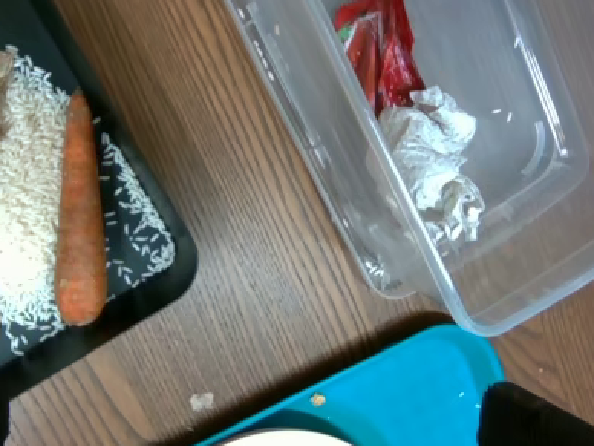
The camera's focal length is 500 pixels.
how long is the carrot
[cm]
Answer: 12.4 cm.
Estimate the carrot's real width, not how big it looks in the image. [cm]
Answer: 2.1 cm.
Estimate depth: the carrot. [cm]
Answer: 26.5 cm.
